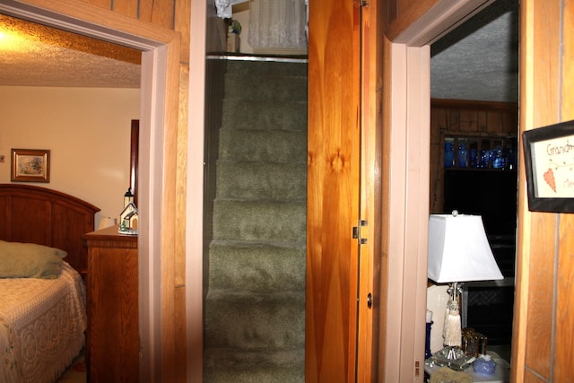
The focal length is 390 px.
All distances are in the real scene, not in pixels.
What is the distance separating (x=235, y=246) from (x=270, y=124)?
3.77 feet

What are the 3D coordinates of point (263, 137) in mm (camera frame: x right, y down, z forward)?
(-183, -415, 2977)

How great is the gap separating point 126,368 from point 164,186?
3.65ft

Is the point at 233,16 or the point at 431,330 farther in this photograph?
the point at 233,16

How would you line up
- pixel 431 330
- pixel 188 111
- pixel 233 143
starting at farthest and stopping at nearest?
pixel 233 143 > pixel 431 330 > pixel 188 111

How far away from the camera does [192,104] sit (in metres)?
1.57

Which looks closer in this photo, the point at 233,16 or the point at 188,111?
the point at 188,111

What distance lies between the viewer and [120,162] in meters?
3.94

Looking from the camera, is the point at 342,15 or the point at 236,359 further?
the point at 236,359

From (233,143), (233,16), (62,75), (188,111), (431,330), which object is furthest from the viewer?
(233,16)

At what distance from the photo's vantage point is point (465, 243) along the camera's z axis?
174 cm

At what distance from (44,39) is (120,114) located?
1.27 metres

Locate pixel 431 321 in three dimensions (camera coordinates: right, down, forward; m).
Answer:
(0.72, 0.65, 1.93)

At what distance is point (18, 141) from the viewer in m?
3.89

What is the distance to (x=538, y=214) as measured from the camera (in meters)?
0.83

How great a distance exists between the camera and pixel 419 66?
4.73 ft

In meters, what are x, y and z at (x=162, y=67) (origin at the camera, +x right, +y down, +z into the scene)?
(-0.48, -0.48, 1.50)

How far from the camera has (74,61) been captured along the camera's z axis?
3162 mm

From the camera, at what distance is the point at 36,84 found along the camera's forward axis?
3.84 meters

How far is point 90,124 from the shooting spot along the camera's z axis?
3.90m

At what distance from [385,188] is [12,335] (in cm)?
229

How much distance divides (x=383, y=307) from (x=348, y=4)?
119cm

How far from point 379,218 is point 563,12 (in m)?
0.90
